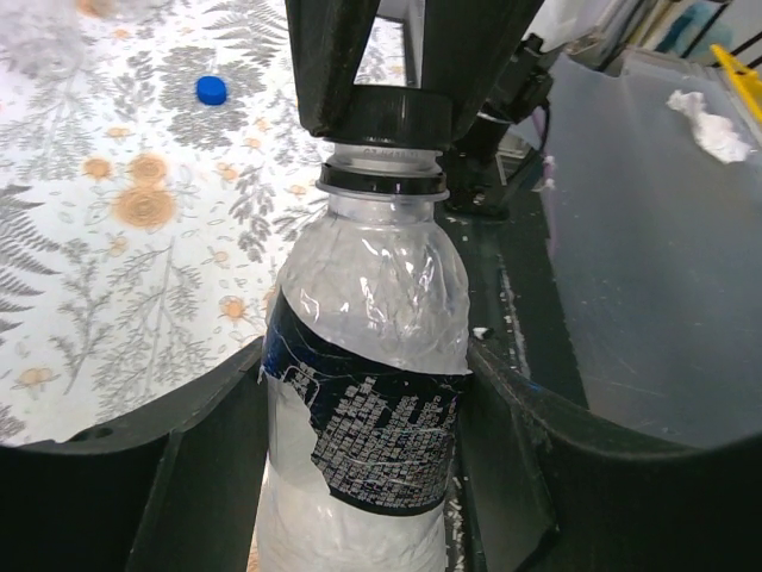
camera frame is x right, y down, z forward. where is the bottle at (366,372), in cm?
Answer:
(-0.1, 1.7, 10.0)
